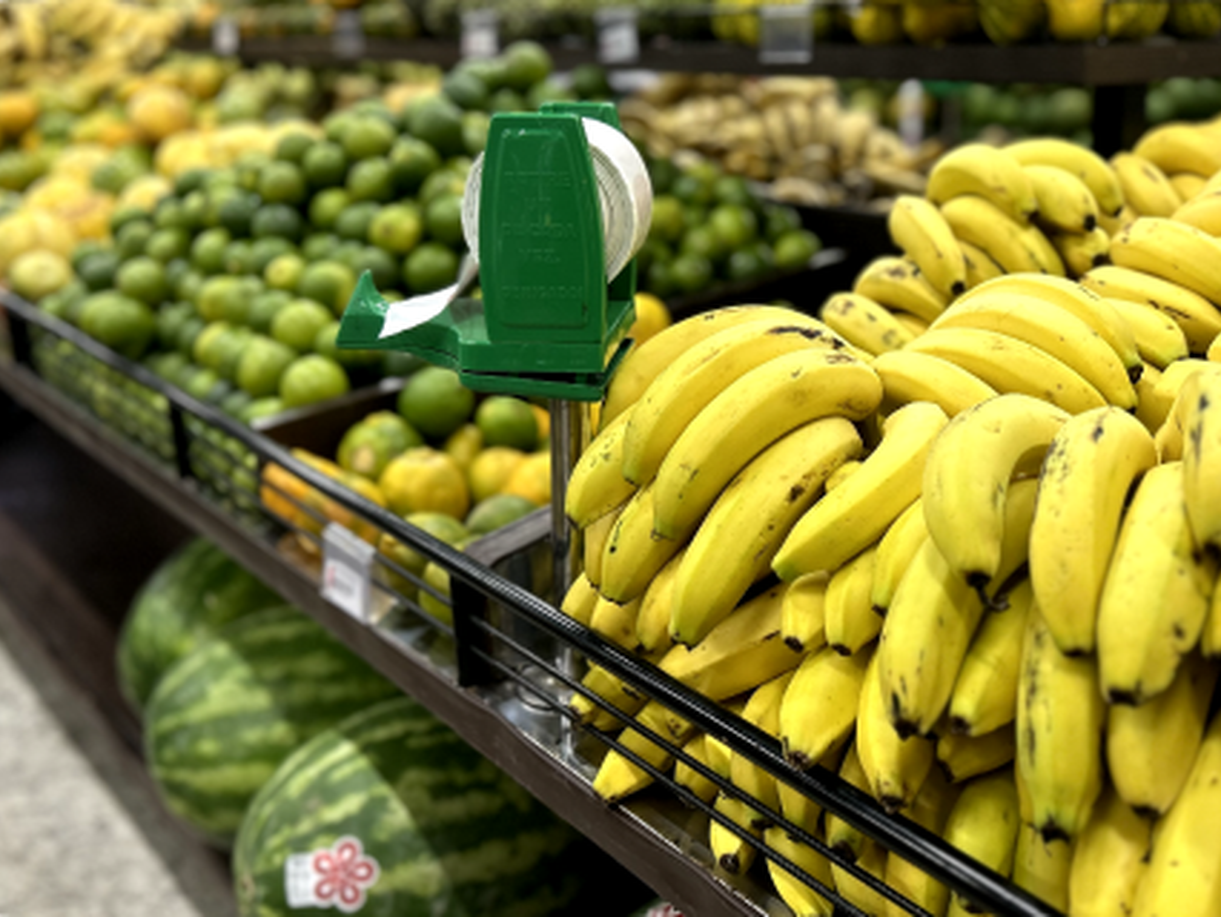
Prompt: For this image, determine the depth of the watermelon @ column 247, row 712. Report lengths in meters. Leave out the unit.
Response: 1.36

